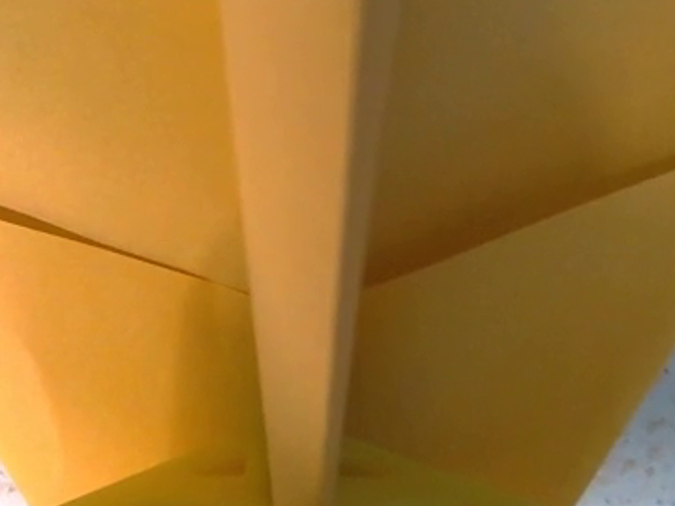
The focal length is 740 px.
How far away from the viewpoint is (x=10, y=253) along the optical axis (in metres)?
0.08

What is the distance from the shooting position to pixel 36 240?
0.08 m

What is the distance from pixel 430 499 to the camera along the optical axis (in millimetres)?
74

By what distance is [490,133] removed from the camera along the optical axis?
0.08m

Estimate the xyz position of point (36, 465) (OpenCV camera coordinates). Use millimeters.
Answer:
(-39, 27, 93)

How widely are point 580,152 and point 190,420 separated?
0.06 meters

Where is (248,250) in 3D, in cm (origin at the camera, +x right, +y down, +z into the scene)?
(-1.0, 0.0, 8.3)

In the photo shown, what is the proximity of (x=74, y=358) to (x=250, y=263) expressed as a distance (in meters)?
0.03

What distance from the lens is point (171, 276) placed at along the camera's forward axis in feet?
0.28

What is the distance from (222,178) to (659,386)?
61 mm

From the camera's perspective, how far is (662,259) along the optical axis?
8.8 cm

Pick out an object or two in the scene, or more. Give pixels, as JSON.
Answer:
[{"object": "orange paper plane", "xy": [297, 111]}]

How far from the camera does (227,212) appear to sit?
8.3cm

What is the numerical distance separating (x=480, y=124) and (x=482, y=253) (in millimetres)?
15

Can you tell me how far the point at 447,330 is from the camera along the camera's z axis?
8.9cm
